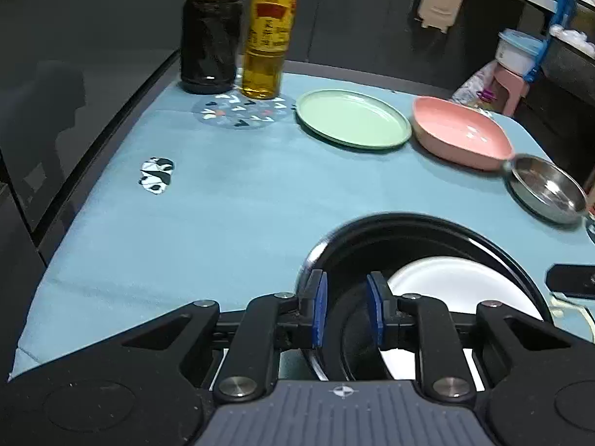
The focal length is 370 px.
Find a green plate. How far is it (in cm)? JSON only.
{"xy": [353, 119], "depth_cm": 45.5}
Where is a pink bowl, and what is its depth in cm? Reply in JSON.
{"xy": [461, 134], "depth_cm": 49.9}
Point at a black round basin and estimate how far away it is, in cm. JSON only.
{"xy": [417, 220], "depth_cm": 24.6}
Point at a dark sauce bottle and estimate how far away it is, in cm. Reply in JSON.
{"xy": [212, 14], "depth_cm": 37.8}
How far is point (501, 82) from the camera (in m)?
1.324
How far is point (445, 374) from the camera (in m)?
0.064
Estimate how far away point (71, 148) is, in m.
0.388
